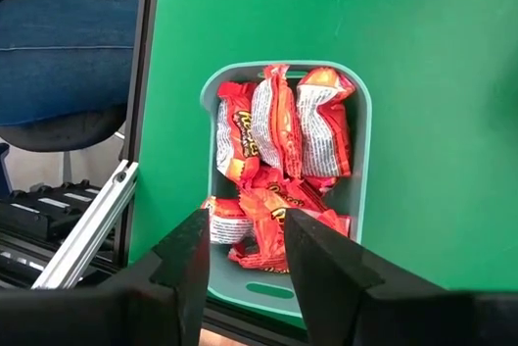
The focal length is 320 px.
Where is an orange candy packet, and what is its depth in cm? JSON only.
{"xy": [324, 87], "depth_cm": 18.0}
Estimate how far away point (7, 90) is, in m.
0.509
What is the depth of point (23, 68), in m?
0.488
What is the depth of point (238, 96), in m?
0.213
